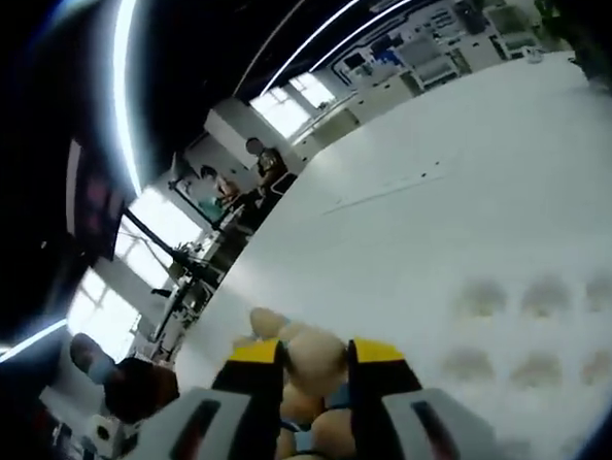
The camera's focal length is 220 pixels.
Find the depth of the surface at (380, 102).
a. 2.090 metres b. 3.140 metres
a
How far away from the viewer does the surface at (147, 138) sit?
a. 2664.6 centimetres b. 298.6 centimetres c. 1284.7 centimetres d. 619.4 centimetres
b
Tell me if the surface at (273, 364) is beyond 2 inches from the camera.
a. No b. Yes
b
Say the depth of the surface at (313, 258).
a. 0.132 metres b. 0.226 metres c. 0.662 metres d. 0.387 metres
d
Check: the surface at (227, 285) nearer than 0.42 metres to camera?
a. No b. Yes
a
